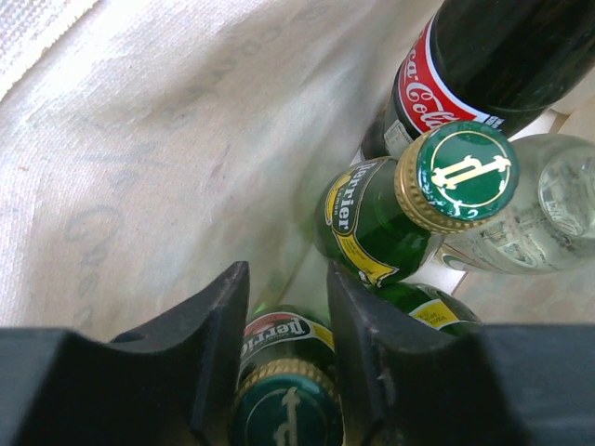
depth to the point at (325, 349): 13 centimetres
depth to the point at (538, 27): 10 centimetres
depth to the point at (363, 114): 24 centimetres
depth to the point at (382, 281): 16 centimetres
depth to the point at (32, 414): 3 centimetres
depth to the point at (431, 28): 13 centimetres
